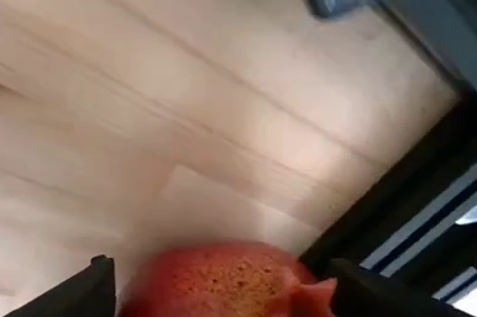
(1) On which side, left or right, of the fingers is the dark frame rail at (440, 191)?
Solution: Hmm, right.
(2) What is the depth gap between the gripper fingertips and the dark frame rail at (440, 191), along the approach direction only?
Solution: 2.9 cm.
